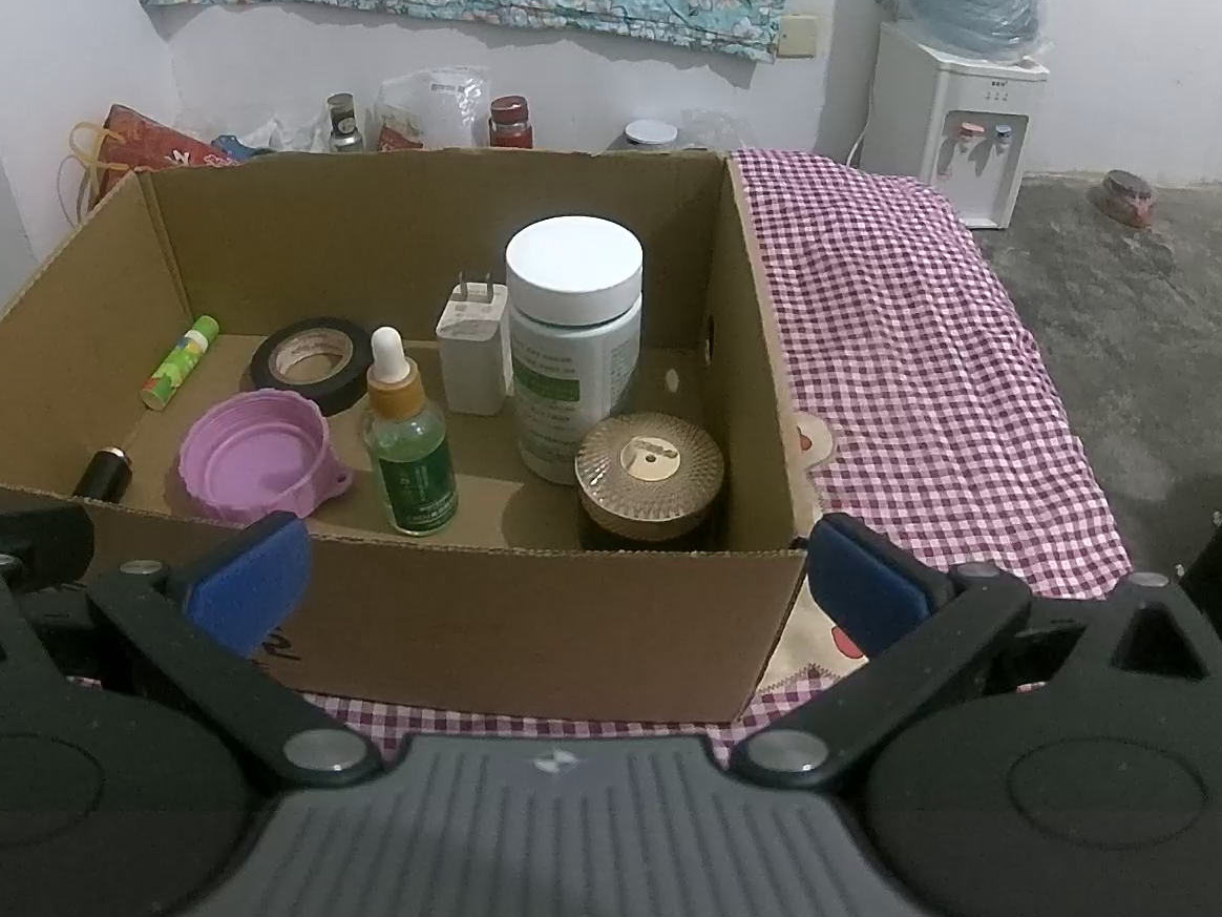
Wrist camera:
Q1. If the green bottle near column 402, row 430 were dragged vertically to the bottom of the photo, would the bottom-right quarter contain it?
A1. No.

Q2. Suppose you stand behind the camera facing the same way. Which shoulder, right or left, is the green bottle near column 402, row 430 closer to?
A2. Left.

